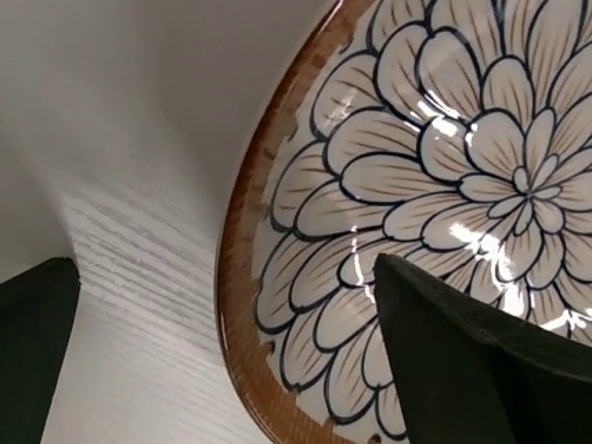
Compare the depth of the surface at (0, 320) and the plate at (488, 172); which is closer to the camera?
Answer:
The surface at (0, 320)
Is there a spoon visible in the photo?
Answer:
No, there is not.
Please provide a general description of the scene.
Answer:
A glossy round dish with a layered floral petal pattern lies on a pale surface and extends beyond the right side of the view. Two dark gripper fingers enter from the lower part of the picture, one at the left and one over the dish. Bright reflections appear on the glazed surface, and soft shadows fall across the surface beneath.
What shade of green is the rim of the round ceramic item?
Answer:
The rim is not green; it is brown.
